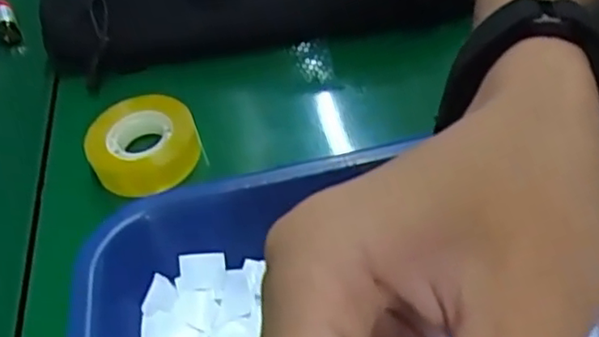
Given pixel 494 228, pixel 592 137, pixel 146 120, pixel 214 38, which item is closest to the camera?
pixel 494 228

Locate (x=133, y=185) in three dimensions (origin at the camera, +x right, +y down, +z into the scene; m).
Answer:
(-0.085, 0.009, 0.329)

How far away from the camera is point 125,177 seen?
12.93 inches

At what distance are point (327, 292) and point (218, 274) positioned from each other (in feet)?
0.56

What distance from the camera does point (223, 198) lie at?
283 millimetres

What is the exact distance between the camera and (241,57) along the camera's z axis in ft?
1.33

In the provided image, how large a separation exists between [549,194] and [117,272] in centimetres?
19.1

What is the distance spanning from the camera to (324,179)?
0.29m

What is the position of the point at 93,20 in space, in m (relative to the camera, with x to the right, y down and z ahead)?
(-0.125, -0.089, 0.387)

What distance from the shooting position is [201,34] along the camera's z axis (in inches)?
15.69

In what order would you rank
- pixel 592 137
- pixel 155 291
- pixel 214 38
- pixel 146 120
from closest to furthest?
pixel 592 137
pixel 155 291
pixel 146 120
pixel 214 38

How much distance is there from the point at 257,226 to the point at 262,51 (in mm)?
153

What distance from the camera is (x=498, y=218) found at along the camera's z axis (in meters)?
0.13

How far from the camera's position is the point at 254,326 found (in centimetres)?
26.6

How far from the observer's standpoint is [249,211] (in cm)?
28.5

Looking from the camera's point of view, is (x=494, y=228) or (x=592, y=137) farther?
(x=592, y=137)

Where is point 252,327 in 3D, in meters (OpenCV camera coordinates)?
(-0.019, 0.066, 0.265)

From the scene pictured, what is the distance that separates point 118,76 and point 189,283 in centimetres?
17.9

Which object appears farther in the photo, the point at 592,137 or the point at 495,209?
the point at 592,137

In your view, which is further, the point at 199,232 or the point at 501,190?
the point at 199,232

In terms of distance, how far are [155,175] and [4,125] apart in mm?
182

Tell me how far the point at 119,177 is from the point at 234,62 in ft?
0.39

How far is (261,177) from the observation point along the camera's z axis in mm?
285
